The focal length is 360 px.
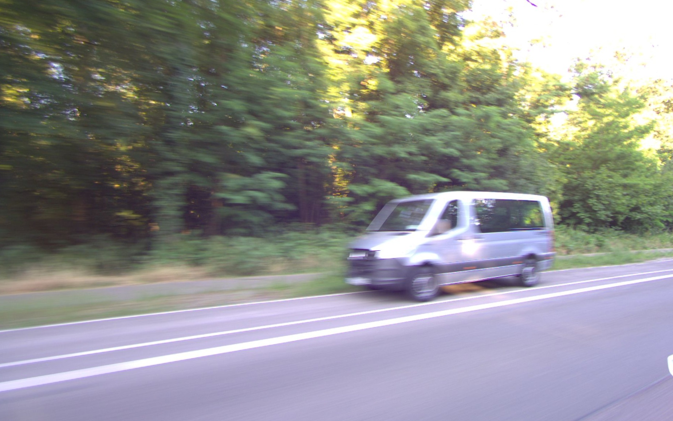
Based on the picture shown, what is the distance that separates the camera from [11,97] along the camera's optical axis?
9683 millimetres

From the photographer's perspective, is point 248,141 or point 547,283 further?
point 248,141

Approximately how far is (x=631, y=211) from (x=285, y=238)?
27202 millimetres

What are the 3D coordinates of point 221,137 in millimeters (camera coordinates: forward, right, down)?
(11531, -3689, -2231)

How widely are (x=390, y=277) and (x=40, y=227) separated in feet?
46.3

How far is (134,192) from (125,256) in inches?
264

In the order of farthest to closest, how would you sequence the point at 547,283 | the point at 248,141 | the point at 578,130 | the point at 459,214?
the point at 578,130 → the point at 248,141 → the point at 547,283 → the point at 459,214

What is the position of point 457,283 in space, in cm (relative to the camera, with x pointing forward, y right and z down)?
(924, 312, 182)

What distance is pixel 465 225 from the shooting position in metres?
8.00

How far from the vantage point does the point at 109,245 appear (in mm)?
10968

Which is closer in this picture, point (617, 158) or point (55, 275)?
point (55, 275)

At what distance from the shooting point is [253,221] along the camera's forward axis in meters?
13.3

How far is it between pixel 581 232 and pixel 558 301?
18.0 m

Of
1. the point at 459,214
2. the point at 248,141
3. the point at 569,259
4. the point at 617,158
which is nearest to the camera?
the point at 459,214

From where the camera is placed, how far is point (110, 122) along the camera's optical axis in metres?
9.46

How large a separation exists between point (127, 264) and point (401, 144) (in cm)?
1129

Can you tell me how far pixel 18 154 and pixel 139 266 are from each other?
6.40 m

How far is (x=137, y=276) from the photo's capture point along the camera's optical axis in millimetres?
9858

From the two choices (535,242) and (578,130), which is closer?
(535,242)

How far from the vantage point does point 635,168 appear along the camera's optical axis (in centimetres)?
2913

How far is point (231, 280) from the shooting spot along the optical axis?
10122 mm

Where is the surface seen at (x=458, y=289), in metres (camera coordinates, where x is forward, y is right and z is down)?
(8.42, 2.89, 1.79)

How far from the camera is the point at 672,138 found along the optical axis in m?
41.3
